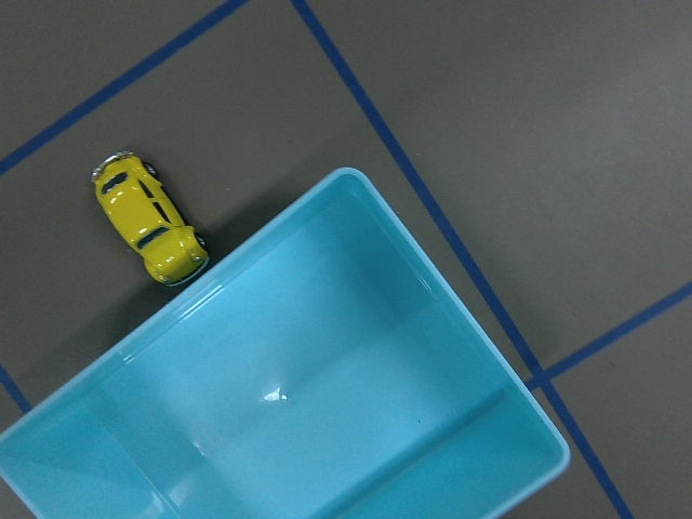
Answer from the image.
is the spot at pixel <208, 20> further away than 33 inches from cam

Nope.

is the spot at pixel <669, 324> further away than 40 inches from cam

Nope.

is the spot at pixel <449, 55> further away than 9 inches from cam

Yep.

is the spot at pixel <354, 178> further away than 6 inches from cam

Yep.

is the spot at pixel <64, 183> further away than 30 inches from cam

Nope.

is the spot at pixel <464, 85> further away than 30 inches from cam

Nope.

